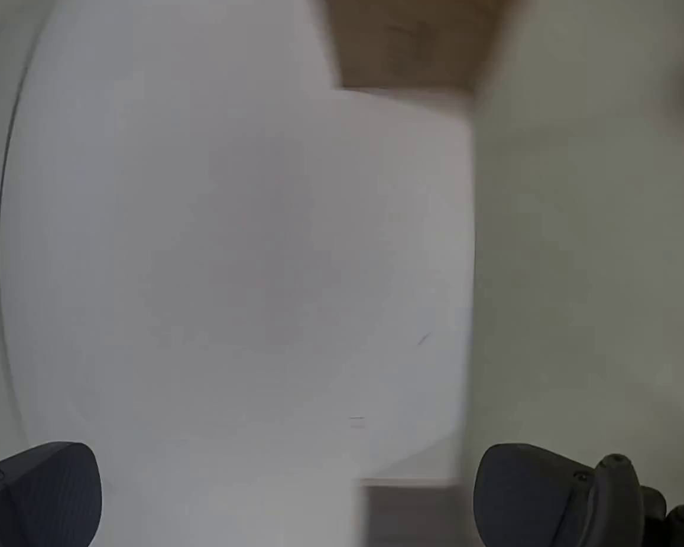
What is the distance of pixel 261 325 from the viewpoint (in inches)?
48.73

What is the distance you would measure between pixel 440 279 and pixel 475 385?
1.361 feet

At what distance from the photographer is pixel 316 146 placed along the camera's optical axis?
1.18 m

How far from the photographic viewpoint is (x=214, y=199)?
48.29 inches

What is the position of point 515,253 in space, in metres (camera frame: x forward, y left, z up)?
(0.792, -0.443, 0.053)

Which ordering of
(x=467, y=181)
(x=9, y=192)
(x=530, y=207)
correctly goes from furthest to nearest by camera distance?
1. (x=9, y=192)
2. (x=467, y=181)
3. (x=530, y=207)

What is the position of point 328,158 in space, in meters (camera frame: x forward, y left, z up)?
(1.174, 0.038, 0.415)

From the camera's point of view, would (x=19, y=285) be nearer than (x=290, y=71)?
No

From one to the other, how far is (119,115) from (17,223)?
1.01 metres

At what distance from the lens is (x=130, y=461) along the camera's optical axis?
4.437 ft

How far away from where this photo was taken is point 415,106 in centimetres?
112.7

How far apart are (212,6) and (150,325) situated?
1.51 meters

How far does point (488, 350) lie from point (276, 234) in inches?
33.46

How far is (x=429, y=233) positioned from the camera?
3.778 feet

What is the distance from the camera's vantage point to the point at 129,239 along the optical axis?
50.37 inches

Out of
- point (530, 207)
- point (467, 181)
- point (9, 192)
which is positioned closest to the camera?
point (530, 207)

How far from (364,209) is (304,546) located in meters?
1.56

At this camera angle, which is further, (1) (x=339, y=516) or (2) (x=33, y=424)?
(2) (x=33, y=424)

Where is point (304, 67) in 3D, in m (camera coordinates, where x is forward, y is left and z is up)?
(1.153, 0.116, 0.806)

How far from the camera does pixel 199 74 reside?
118.8cm

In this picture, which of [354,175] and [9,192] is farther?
[9,192]

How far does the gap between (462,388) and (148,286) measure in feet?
4.42

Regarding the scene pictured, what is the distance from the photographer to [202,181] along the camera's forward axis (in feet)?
4.02
